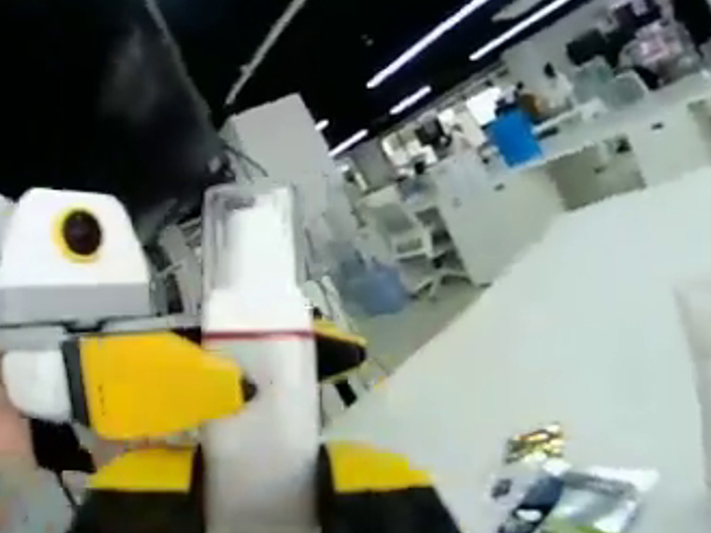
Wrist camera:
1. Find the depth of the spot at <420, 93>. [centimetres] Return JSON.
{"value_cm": 578.4}
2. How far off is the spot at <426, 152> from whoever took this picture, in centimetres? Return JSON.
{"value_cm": 550.0}
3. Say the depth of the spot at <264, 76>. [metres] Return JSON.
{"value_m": 4.568}
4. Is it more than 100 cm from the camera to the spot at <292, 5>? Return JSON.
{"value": true}
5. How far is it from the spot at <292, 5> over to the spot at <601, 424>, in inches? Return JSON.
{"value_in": 149.0}
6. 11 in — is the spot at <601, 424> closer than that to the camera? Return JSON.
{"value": false}
